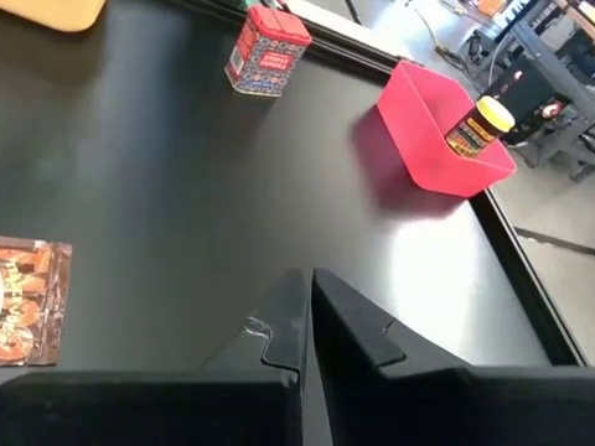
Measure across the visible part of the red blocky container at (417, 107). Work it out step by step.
Physical size: about 19.8 cm
Edges: (394, 69), (478, 192)
Size in pixels = sqrt((478 - 394)^2 + (192 - 69)^2) = 149 px
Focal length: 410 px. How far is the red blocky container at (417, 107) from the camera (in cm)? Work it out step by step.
Distance from the camera = focal length * physical size / size in pixels = 410 * 19.8 / 149 = 54.5 cm
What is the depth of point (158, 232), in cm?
30.6
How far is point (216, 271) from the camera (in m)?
0.308
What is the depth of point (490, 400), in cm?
3.5
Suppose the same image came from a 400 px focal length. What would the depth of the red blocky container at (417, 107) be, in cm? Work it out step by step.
Distance from the camera = focal length * physical size / size in pixels = 400 * 19.8 / 149 = 53.2 cm
